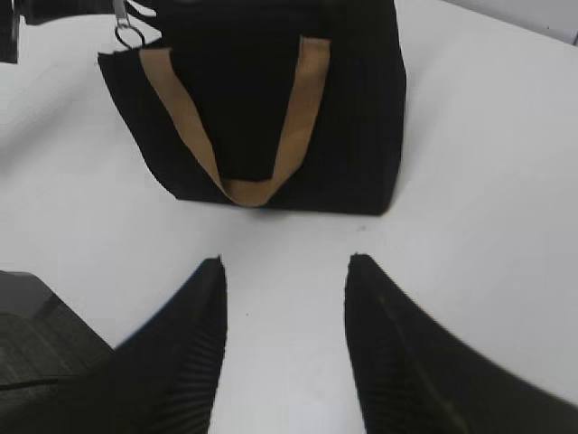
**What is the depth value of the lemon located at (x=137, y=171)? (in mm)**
Not visible

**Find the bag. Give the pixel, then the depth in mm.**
(x=358, y=108), 349 millimetres

